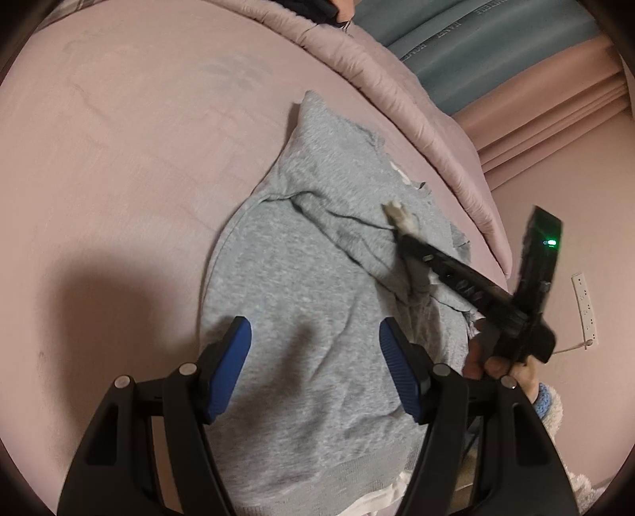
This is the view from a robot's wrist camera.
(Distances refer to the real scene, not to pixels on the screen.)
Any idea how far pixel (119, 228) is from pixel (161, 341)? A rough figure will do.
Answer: Approximately 7 centimeters.
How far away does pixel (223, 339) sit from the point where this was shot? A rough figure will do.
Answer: Approximately 9 centimeters.
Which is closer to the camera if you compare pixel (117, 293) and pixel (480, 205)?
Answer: Pixel (117, 293).
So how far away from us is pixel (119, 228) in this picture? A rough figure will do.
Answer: Approximately 10 centimeters.
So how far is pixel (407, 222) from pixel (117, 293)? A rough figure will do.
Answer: Approximately 27 centimeters.
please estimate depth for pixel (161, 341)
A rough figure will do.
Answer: Approximately 10 centimeters.
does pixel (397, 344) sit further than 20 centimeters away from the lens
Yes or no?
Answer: No.
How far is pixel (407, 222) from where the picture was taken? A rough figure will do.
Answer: Approximately 26 centimeters.
